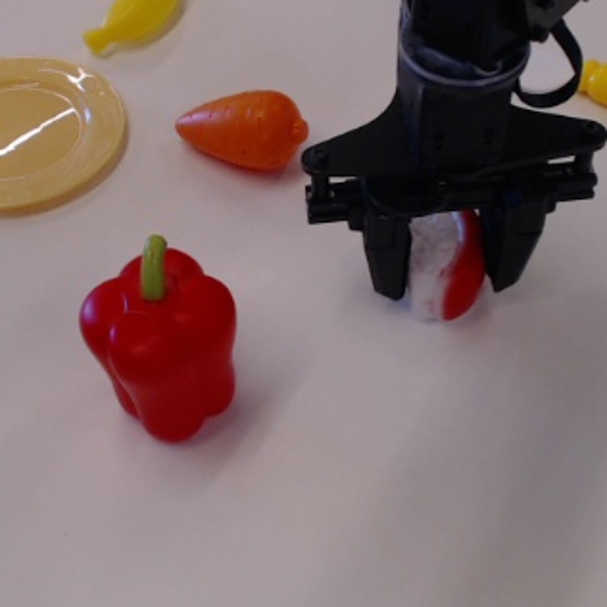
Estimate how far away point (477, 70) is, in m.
0.35
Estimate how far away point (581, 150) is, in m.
0.39
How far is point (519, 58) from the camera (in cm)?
35.3
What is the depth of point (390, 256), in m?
0.41
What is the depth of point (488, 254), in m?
0.44
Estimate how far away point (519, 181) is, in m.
0.40
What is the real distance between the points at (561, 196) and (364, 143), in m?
0.07
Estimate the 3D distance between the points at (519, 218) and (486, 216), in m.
0.04
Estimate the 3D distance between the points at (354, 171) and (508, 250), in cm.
6.9
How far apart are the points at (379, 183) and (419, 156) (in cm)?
2.2
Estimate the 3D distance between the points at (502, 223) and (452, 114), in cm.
6.5
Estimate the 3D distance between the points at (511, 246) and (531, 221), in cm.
1.4
